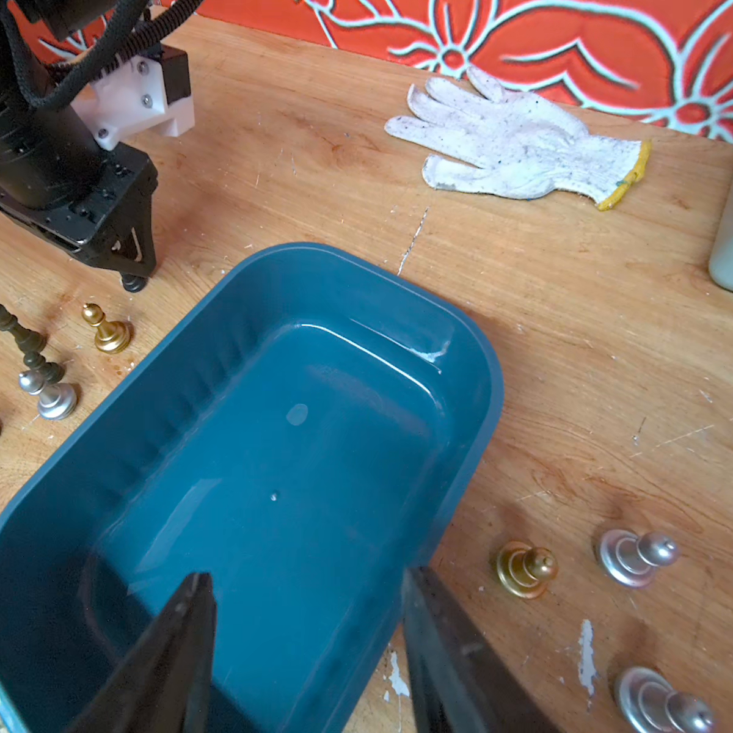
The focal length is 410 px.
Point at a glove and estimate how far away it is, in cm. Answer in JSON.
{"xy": [530, 148], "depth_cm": 35.6}
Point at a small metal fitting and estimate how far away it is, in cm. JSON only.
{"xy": [656, 708], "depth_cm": 17.1}
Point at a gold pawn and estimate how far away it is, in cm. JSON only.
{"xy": [110, 329], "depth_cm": 30.8}
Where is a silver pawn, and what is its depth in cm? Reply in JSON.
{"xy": [632, 556], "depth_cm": 20.1}
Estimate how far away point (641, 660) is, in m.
0.192
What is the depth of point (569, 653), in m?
0.196
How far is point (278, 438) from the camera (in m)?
0.262
